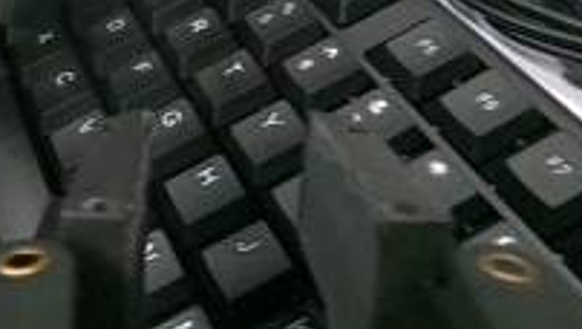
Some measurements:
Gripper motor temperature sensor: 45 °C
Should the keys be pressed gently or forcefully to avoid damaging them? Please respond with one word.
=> Gently
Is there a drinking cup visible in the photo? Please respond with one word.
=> No
what's the real distance the surface at 327,148 to the black keyboard at 246,27
(Unit: millimeters) Roughly is fine.
=> ~83 millimeters.
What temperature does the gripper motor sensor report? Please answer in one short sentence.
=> The gripper motor sensor reports a temperature of 45 °C.
Estimate the camera's range to the surface at 154,99. (Unit: millimeters) Roughly is fine.
=> ~151 millimeters.
quick q: the surface at 543,180 farther from cam than the black keyboard at 246,27?
=> No.
Camera distance of the surface at 531,142 in millimeters? Roughly is fine.
=> ~137 millimeters.
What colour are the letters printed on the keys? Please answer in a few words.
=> They are white.
